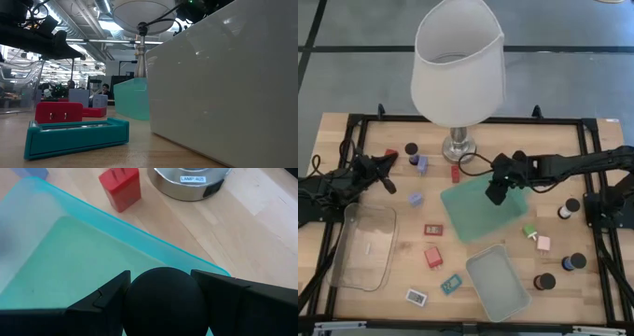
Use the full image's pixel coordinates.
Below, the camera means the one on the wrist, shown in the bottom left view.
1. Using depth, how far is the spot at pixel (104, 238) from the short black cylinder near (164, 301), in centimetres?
16.6 centimetres
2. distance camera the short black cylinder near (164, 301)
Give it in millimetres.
78 millimetres
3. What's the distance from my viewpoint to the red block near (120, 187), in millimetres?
184 millimetres
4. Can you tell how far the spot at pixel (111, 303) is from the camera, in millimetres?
66 millimetres
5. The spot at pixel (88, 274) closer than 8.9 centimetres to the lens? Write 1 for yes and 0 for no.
0
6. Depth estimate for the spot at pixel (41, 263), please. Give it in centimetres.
21.4 centimetres
